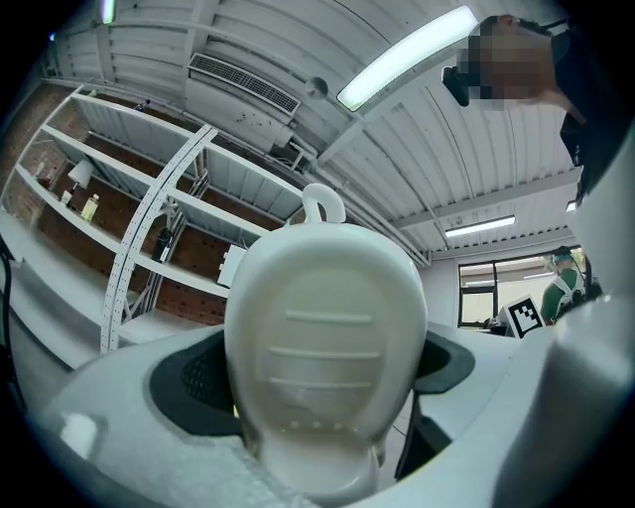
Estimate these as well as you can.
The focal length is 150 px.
- depth of the soap dish seen at (321,342) (m): 0.07
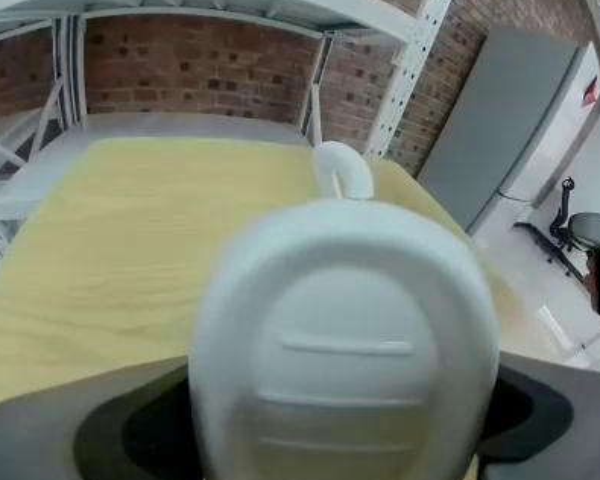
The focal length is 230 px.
- depth of the spot at pixel (208,243) (m): 0.22
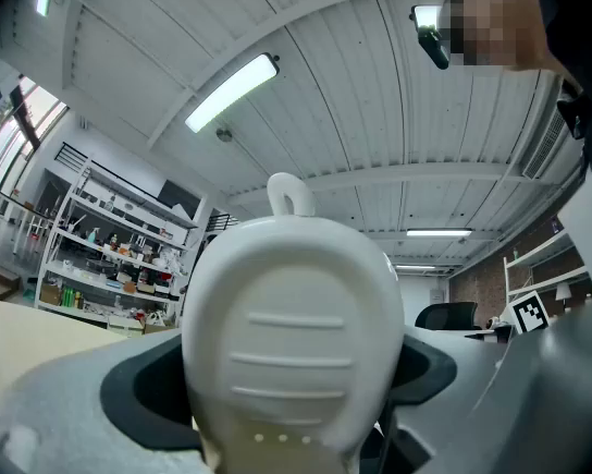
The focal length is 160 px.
- depth of the spot at pixel (391,171) (m): 1.87
